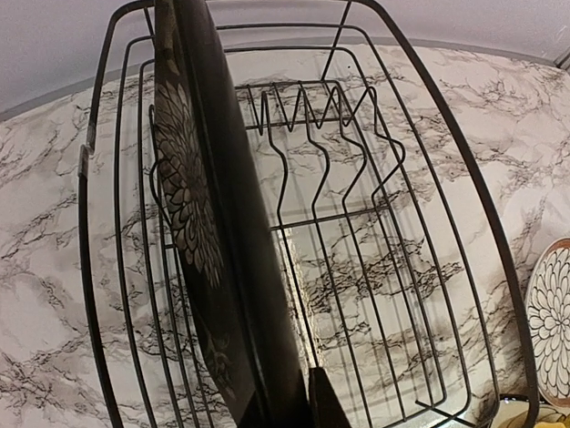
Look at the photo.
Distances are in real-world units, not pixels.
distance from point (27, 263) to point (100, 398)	6.4 inches
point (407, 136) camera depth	13.0 inches
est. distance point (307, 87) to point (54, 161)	12.4 inches
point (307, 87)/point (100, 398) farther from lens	Point (307, 87)
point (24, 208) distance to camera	10.6 inches
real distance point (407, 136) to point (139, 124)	11.9 inches
